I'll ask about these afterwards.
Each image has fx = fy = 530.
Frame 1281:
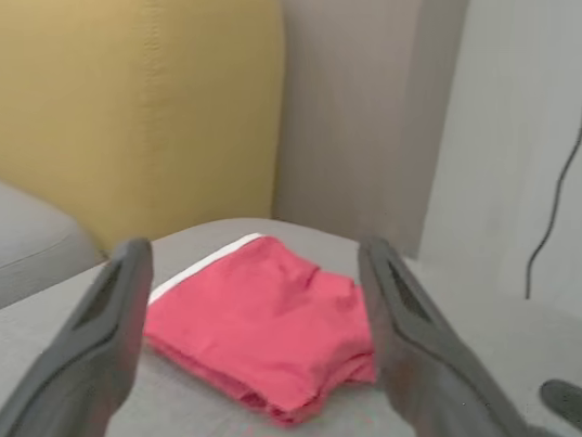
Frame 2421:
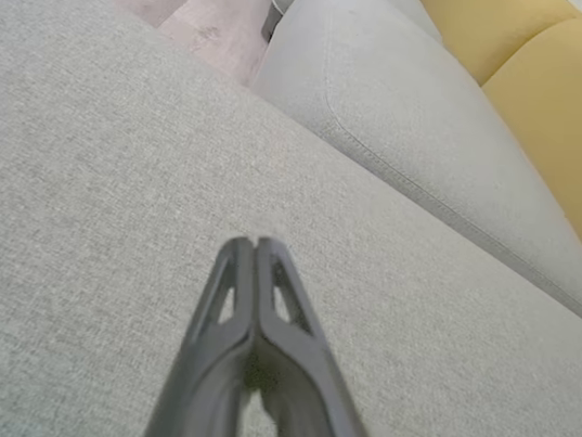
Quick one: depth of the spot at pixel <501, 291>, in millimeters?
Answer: 416 millimetres.
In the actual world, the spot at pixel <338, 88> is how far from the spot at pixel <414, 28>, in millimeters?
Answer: I'd say 754 millimetres.
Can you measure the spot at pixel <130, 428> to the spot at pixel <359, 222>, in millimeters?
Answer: I'd say 215 millimetres.
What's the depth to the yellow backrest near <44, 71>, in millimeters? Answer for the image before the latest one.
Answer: About 665 millimetres.
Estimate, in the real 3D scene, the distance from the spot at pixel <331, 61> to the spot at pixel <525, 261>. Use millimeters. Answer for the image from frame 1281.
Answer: Looks like 458 millimetres.
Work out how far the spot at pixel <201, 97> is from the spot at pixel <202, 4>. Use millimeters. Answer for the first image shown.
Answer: It's about 109 millimetres.
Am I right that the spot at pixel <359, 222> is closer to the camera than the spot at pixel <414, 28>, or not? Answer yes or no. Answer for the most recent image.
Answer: Yes
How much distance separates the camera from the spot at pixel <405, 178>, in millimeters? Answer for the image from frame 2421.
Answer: That's 631 millimetres.
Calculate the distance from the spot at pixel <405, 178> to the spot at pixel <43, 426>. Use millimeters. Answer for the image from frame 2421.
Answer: About 540 millimetres apart.
